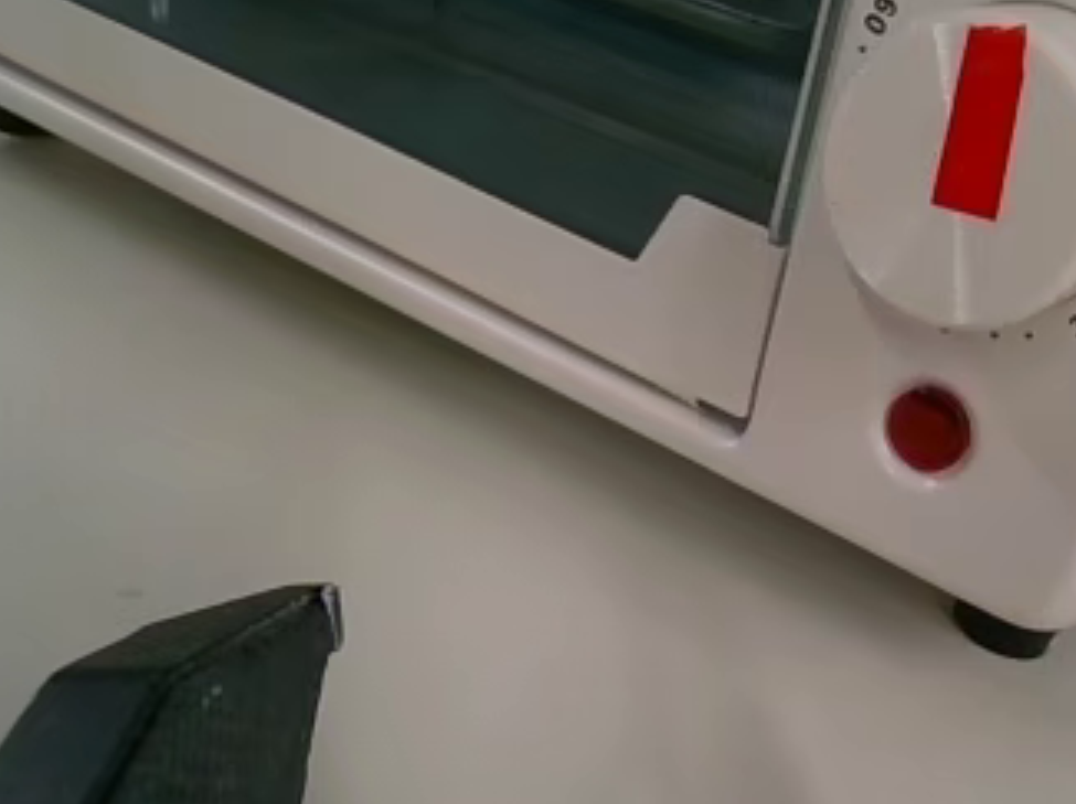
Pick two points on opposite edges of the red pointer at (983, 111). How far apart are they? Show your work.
Real span ≈ 2.3 cm
Edge pixels: (963, 213), (1001, 24)
Apparent span = √((1001 − 963)² + (213 − 24)²) = 193 px
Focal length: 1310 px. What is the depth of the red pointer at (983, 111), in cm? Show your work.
Depth = focal length × real span ÷ apparent span = 1310 × 2.3 ÷ 193 = 15.6 cm
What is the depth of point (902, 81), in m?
0.165
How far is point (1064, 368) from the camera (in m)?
0.181
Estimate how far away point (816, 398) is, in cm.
20.3
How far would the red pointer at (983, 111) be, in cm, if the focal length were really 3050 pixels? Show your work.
Depth = focal length × real span ÷ apparent span = 3050 × 2.3 ÷ 193 = 36.3 cm
